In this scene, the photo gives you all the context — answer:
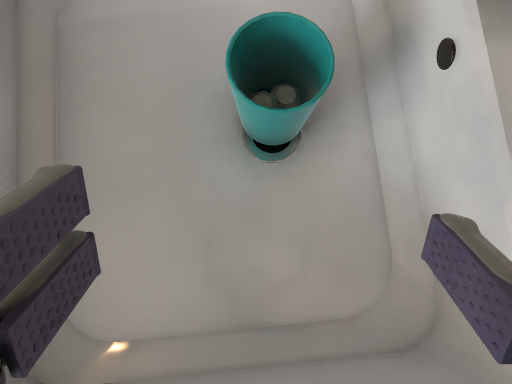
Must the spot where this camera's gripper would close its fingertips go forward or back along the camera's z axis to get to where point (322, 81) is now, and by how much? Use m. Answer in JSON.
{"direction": "forward", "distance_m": 0.131}

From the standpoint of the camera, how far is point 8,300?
99 millimetres

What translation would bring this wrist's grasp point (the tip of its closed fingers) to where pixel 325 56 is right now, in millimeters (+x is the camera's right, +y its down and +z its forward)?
(47, -108, 121)

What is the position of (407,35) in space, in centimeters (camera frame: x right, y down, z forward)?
(12.7, -13.1, 30.5)

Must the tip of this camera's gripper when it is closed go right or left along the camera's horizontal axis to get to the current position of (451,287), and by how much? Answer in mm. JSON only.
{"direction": "right", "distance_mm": 60}

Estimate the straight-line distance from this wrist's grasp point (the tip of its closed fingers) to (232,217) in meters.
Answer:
0.194

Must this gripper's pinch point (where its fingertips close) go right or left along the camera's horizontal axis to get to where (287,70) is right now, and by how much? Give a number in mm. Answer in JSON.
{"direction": "right", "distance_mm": 26}

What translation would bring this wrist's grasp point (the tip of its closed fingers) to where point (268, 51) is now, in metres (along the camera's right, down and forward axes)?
(0.009, -0.125, 0.157)

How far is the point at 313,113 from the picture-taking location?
1.120ft

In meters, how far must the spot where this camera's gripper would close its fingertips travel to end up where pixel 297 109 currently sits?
0.129

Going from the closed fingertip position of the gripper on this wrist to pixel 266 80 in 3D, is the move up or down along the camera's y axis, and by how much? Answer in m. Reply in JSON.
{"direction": "up", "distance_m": 0.114}

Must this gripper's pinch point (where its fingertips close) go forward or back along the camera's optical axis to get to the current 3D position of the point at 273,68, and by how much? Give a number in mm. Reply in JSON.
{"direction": "forward", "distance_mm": 181}

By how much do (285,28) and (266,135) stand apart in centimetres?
8.2

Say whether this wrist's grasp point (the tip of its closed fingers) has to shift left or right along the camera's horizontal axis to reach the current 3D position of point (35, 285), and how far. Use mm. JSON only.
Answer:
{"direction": "left", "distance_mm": 65}

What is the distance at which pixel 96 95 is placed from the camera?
1.115 ft

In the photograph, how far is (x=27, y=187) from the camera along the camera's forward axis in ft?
0.341

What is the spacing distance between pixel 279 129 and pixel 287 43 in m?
0.066

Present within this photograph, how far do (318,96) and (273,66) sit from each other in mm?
87

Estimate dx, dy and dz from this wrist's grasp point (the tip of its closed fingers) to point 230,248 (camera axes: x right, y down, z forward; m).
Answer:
(-0.023, 0.036, 0.187)

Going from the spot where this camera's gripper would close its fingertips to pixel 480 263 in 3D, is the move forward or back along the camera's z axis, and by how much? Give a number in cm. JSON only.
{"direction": "back", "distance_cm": 3.1}
